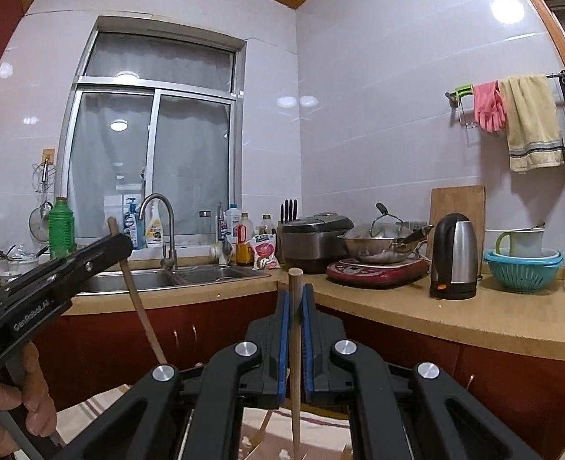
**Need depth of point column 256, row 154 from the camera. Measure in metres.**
1.629 m

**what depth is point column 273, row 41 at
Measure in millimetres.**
1686 mm

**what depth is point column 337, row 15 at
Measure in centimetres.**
140.0 cm

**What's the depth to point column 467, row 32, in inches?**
28.7 in

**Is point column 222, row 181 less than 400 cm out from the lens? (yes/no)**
Yes

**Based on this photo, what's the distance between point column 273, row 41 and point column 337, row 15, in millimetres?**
537 mm

